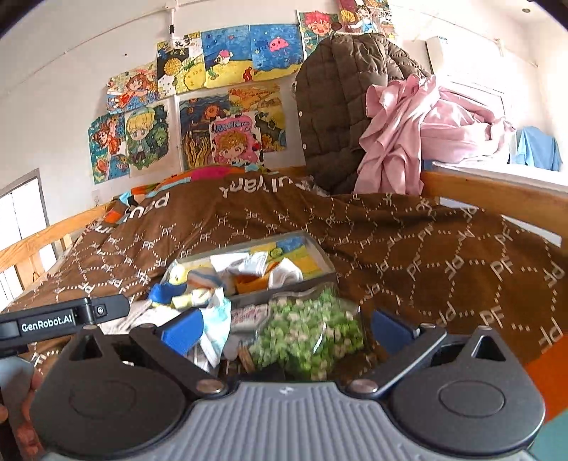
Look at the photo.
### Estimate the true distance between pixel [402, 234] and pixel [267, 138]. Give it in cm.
98.6 cm.

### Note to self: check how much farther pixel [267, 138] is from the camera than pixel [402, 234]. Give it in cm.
77.7 cm.

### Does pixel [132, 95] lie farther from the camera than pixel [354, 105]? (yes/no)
Yes.

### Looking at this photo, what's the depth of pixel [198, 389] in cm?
5.4 cm.

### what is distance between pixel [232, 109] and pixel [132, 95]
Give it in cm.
57.4 cm.

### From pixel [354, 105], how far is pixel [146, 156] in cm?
104.5 cm.

